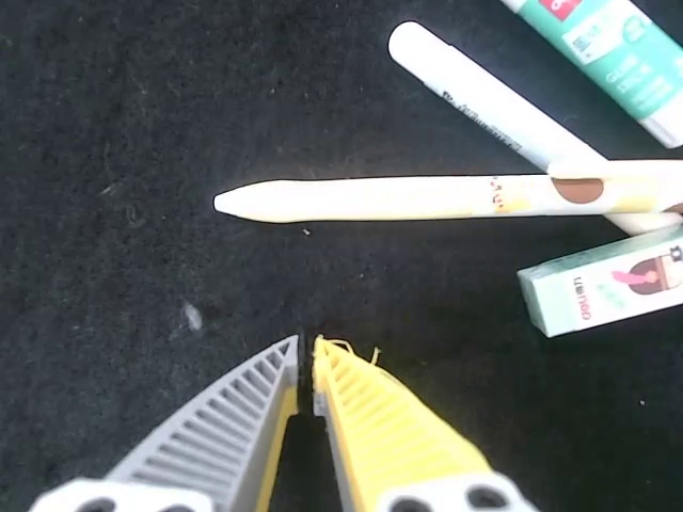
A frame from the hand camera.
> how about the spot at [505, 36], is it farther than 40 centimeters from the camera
no
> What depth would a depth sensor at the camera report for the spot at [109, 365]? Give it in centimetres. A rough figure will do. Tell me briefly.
17 centimeters.
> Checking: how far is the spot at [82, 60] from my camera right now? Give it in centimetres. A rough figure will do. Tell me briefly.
Roughly 17 centimeters.
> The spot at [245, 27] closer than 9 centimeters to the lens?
no
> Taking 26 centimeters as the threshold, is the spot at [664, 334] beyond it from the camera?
no
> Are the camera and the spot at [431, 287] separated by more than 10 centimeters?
yes
